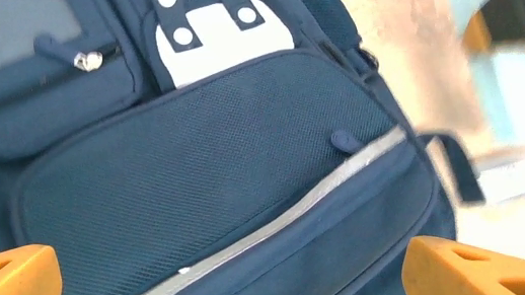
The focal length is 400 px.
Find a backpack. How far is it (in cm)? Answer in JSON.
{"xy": [244, 229], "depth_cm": 22.5}
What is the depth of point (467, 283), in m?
0.070
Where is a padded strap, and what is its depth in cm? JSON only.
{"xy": [463, 171], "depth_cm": 38.3}
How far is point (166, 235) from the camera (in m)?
0.215
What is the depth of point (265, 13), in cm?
31.5
